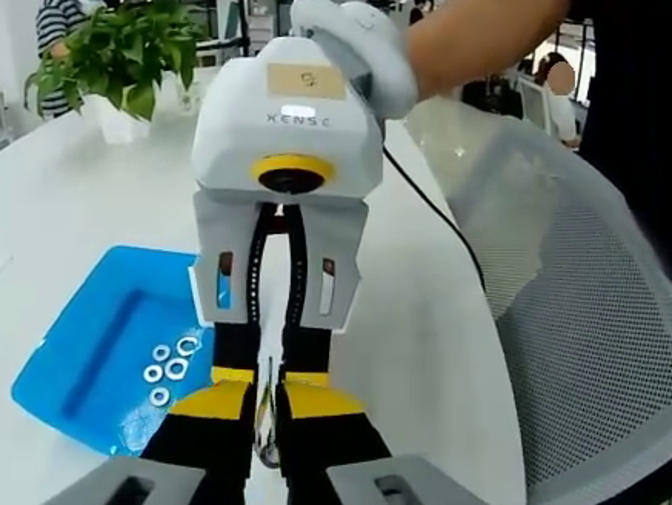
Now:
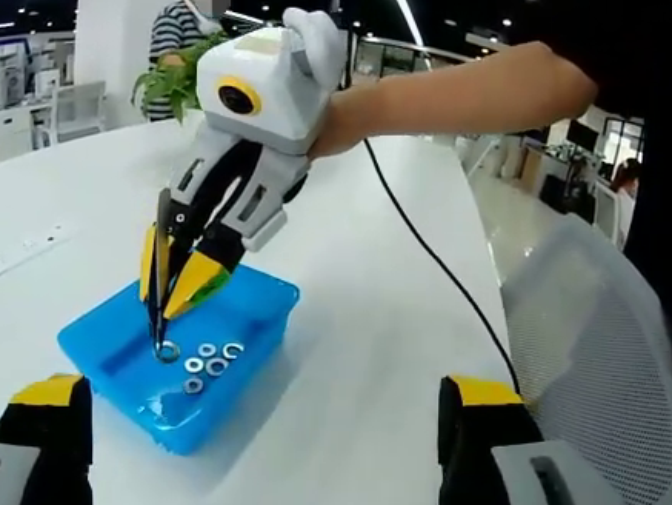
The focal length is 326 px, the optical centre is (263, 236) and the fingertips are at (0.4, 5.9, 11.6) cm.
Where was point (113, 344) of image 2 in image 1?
[68, 378]
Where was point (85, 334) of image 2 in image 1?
[38, 378]
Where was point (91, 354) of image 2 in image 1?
[50, 399]
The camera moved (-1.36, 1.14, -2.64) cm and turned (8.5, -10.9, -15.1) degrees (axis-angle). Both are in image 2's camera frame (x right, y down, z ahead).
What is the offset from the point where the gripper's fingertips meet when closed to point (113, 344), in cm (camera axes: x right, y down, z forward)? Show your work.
In image 1: (68, 378)
Lens distortion: too large to triangulate
Depth ≈ 24.1 cm
Right of the camera ≈ -12.6 cm
Down from the camera ≈ 9.0 cm
From the fingertips = (right, down, depth) − fingertips = (-12.6, 9.0, 24.1) − (0.4, 5.9, 11.6) = (-13.0, 3.1, 12.5) cm
If I closed now, would that point be between the fingertips? no
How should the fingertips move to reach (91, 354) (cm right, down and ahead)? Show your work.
In image 1: (50, 399)
Lens distortion: too large to triangulate
Depth ≈ 22.0 cm
Right of the camera ≈ -13.7 cm
Down from the camera ≈ 9.4 cm
From the fingertips = (right, down, depth) − fingertips = (-13.7, 9.4, 22.0) − (0.4, 5.9, 11.6) = (-14.1, 3.5, 10.4) cm
If I closed now, would that point be between the fingertips? no
